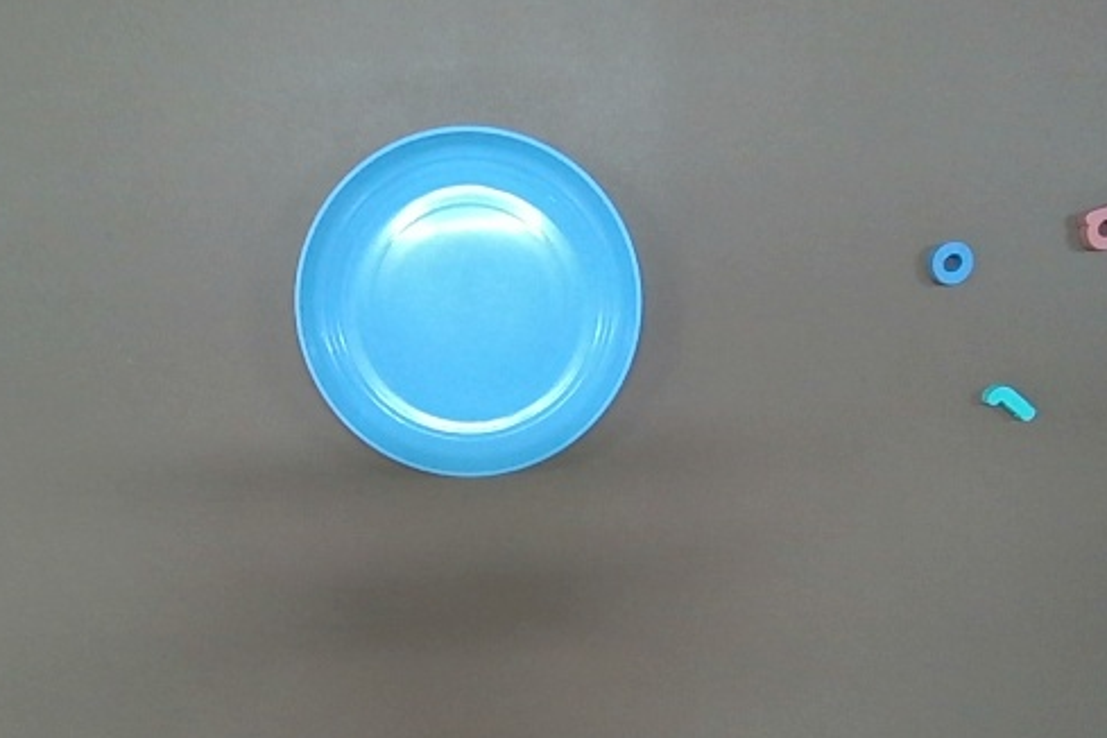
The span of the blue plate from edge to edge is 0.20 m.
The blue plate lies at roughly 0.52 m from the camera.
